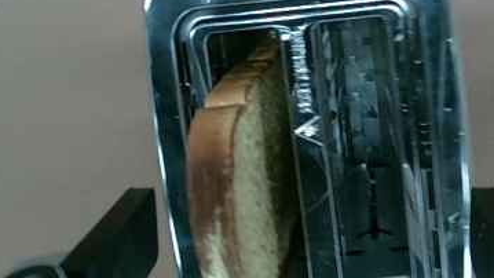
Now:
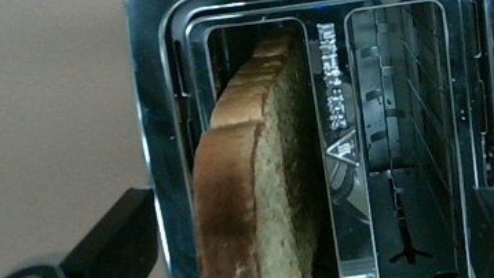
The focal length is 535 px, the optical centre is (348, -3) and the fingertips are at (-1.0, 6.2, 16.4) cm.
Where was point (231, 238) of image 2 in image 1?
[213, 185]
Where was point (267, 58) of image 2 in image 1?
[258, 60]
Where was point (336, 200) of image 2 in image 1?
[304, 174]
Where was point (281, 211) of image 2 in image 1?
[259, 179]
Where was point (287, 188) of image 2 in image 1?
[267, 164]
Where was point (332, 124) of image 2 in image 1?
[300, 110]
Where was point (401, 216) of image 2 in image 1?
[372, 202]
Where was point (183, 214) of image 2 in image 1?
[183, 177]
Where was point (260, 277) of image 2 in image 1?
[234, 218]
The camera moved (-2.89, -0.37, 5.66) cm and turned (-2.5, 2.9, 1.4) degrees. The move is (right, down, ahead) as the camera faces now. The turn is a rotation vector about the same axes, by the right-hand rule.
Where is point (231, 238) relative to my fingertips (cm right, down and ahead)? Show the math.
Same point in image 1: (213, 185)
Lens distortion: small
Corrected for the turn = (213, 185) rotated by (2.5, -2.9, -1.4) degrees = (190, 165)
Shift in y = 165 − 238 = -73 px
Pixels from centre = 165 − (-3) = 168 px
Depth = (focal length × move down − pixels from centre × move ahead) / shift = (535 × (-0.37) − 168 × 5.66) / (-73) = (-197.95 − 950.88) / (-73) = -1148.83 / (-73) = 15.7 cm
Right of the camera = (x − centre x) × depth / focal length = (231 − 348) × 15.7 / 535 = -3.4 cm
Down from the camera = (y − centre y) × depth / focal length = (238 − (-3)) × 15.7 / 535 = 7.1 cm
From the fingertips = (right, down, depth) − fingertips = (-3.4, 7.1, 15.7) − (-1.0, 6.2, 16.4) = (-2.4, 0.9, -0.7) cm
Would the fingertips close on that exact spot? maybe
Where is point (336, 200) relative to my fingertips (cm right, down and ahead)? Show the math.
Same point in image 1: (304, 174)
Lens distortion: small
Corrected for the turn = (304, 174) rotated by (2.5, -2.9, -1.4) degrees = (281, 151)
Shift in x = 281 − 336 = -55 px
Pixels from centre = 281 − 348 = -67 px
Depth = (focal length × move right − pixels from centre × move ahead) / shift = (535 × (-2.89) − (-67) × 5.66) / (-55) = (-1546.15 − (-379.22)) / (-55) = -1166.93 / (-55) = 21.2 cm
Right of the camera = (x − centre x) × depth / focal length = (336 − 348) × 21.2 / 535 = -0.5 cm
Down from the camera = (y − centre y) × depth / focal length = (200 − (-3)) × 21.2 / 535 = 8.0 cm
From the fingertips = (right, down, depth) − fingertips = (-0.5, 8.0, 21.2) − (-1.0, 6.2, 16.4) = (0.5, 1.8, 4.8) cm
Would the fingertips close on that exact spot? no
